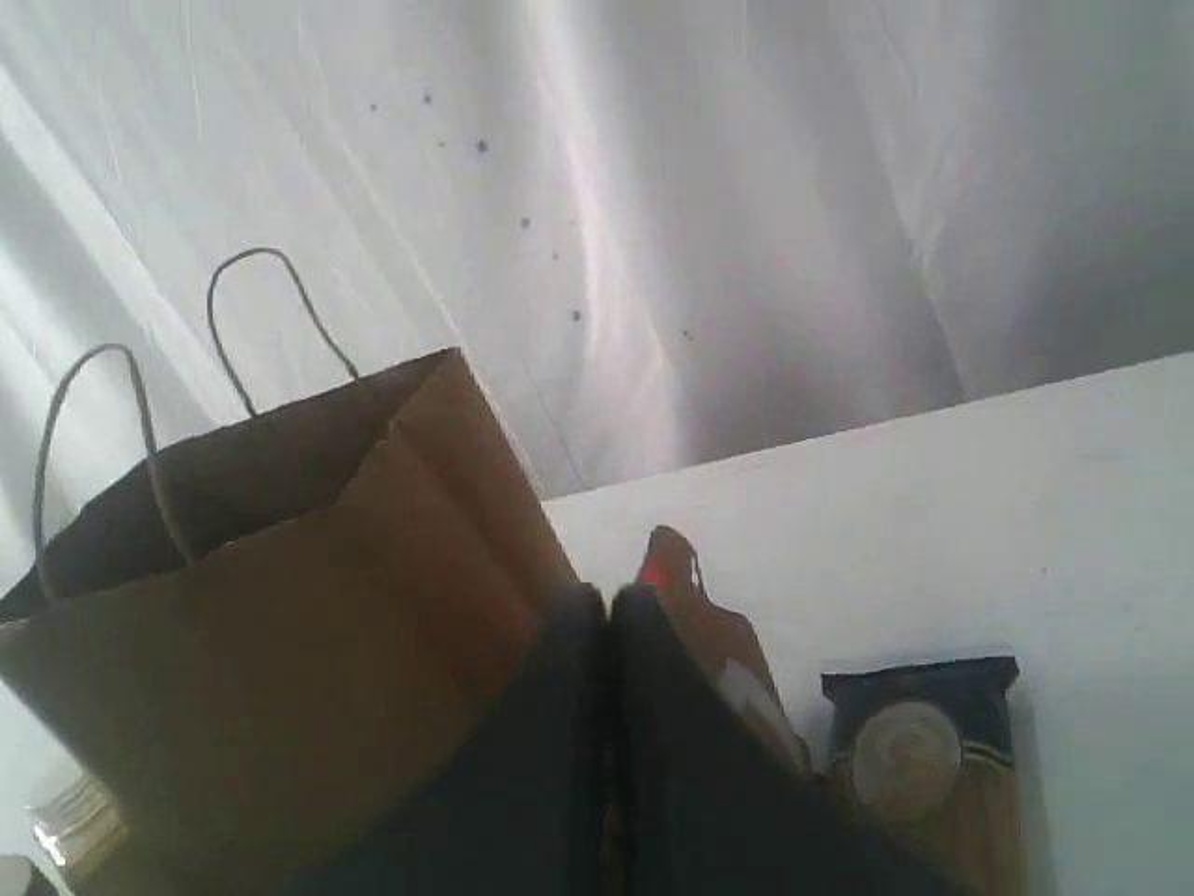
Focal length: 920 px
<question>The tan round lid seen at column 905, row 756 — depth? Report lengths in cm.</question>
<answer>~43.2 centimetres</answer>
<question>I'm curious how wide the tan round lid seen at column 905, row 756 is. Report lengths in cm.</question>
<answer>~4.9 centimetres</answer>
